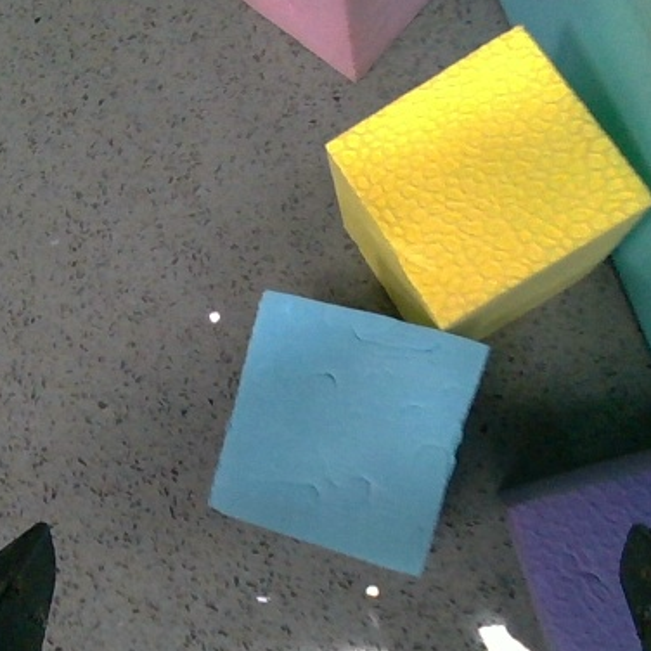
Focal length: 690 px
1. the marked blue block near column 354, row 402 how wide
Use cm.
5.7cm
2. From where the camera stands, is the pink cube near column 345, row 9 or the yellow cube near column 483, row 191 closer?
the yellow cube
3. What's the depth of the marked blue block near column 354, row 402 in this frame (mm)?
174mm
